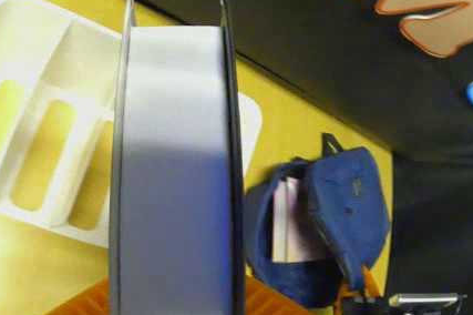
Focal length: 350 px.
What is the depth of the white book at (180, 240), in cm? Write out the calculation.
Real size ~ 4.0 cm
Opposite edges: (111, 240), (242, 240)
Size in the image = 242 - 111 = 131 px
Distance from the camera = focal length * real size / size in the image = 350 * 4.0 / 131 = 10.7 cm
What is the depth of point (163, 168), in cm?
11.1
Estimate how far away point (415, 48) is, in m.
0.454
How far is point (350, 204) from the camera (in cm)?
62.6
